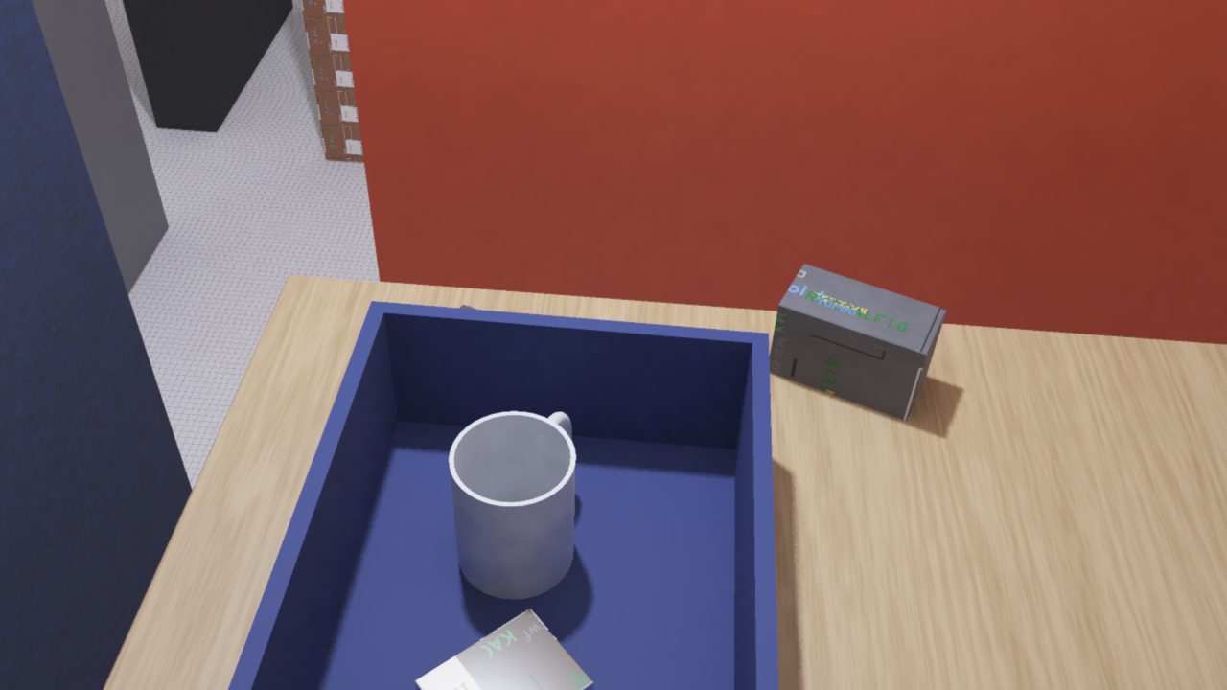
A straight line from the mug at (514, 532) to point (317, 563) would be 5.0 inches long.
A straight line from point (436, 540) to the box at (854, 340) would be 14.5 inches long.
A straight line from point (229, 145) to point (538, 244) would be 48.5 inches long.
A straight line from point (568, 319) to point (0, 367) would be 18.0 inches long.
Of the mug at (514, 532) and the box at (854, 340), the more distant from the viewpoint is the box.
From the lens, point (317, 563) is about 28.8 inches away.
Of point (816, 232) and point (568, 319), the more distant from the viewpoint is point (816, 232).
